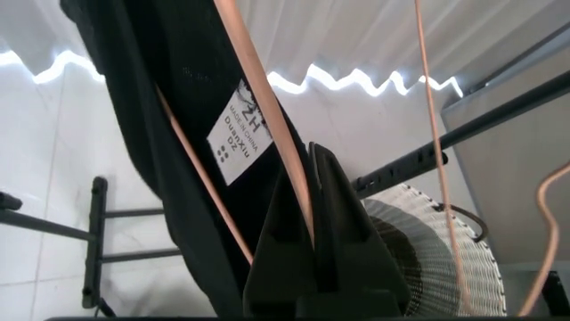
* **proximity winner the point at [138, 208] vs the point at [409, 86]:** the point at [138, 208]
* **distance from camera to the point at [26, 111]:** 99.0 cm
* **the point at [53, 84] distance from lens:** 104.3 cm
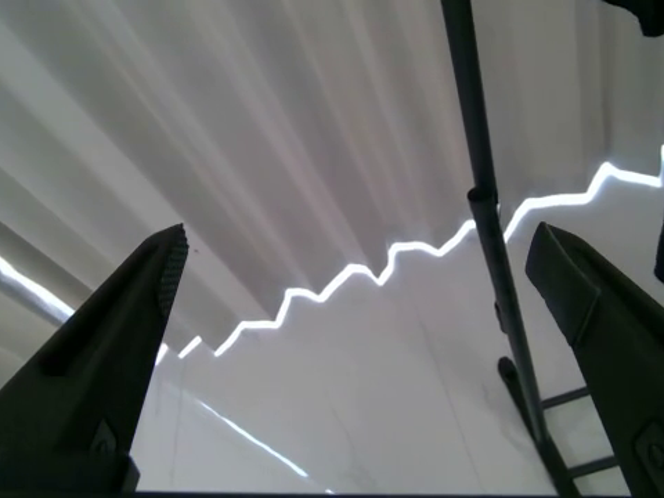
* **proximity winner the point at [51, 324] vs the point at [335, 67]:** the point at [335, 67]
* **distance from camera to the point at [112, 65]:** 91.4 cm
* **the point at [256, 266] distance from lens:** 143.5 cm
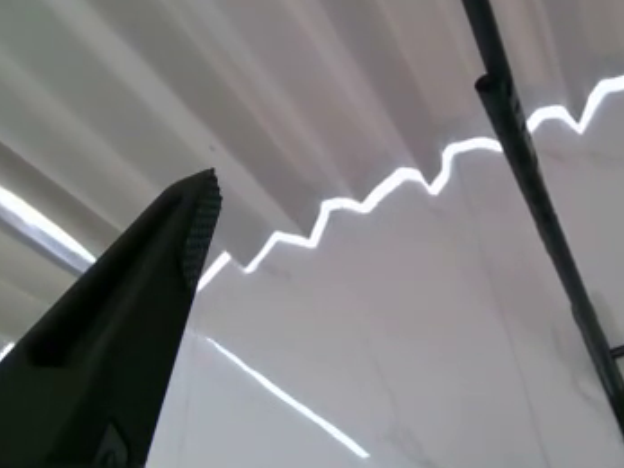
* **proximity winner the point at [356, 344] vs the point at [31, 287]:** the point at [356, 344]
* **distance from camera to the point at [468, 380]:** 113.1 cm
* **the point at [240, 128] distance from lens:** 137.5 cm
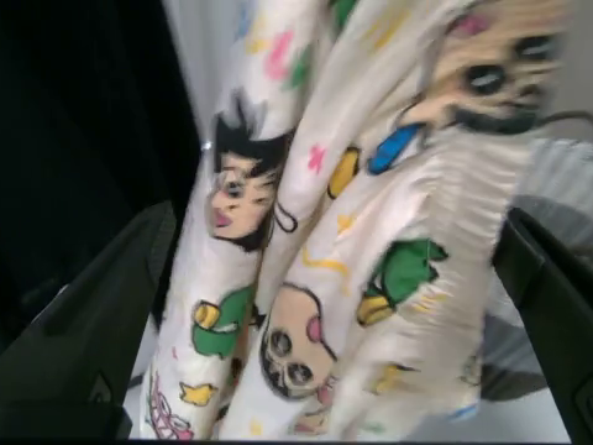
* **proximity winner the point at [530, 412] vs the point at [571, 72]:** the point at [530, 412]
* **distance from camera to the point at [581, 209]:** 78.6 cm
* **the point at [507, 368] distance from lens:** 72.9 cm
